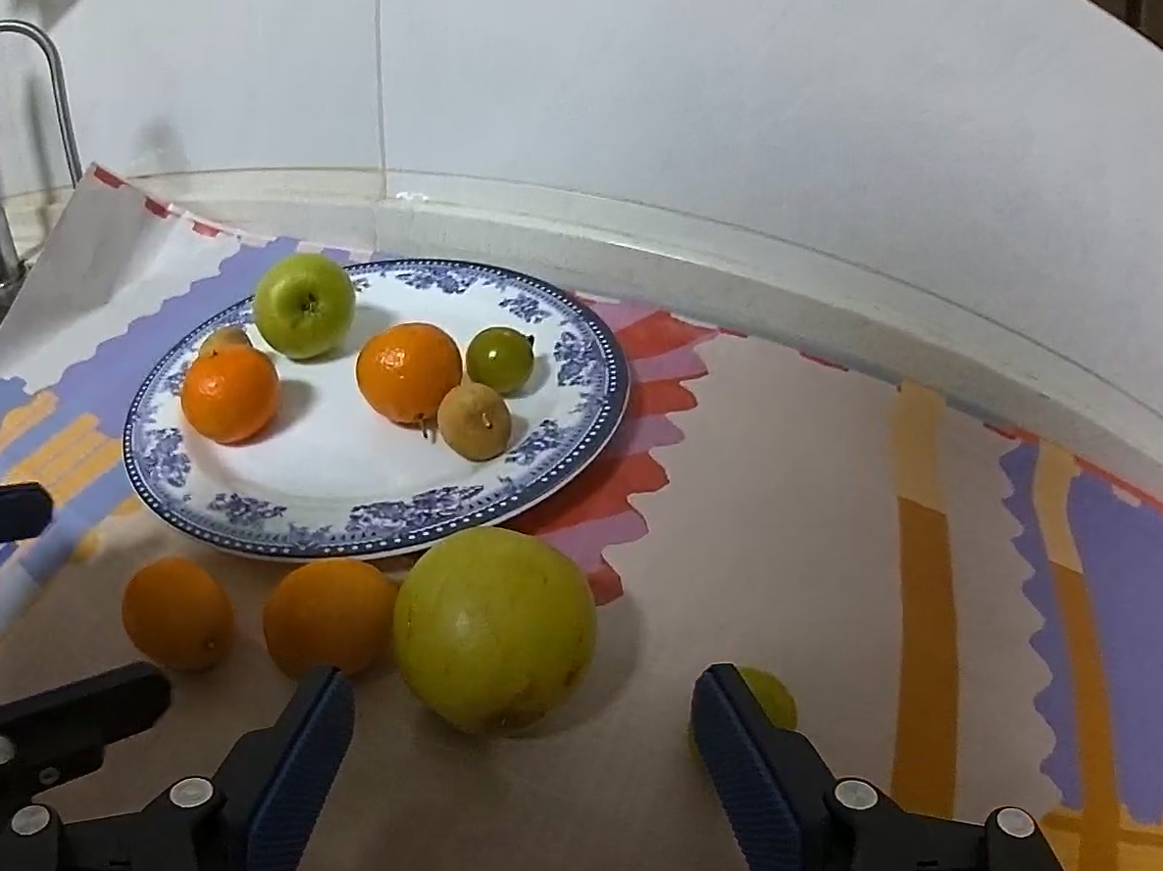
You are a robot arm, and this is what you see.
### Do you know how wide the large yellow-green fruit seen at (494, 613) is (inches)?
1.8 inches.

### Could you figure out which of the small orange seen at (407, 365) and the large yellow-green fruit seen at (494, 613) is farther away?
The small orange.

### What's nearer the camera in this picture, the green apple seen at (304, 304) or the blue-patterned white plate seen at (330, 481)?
The blue-patterned white plate.

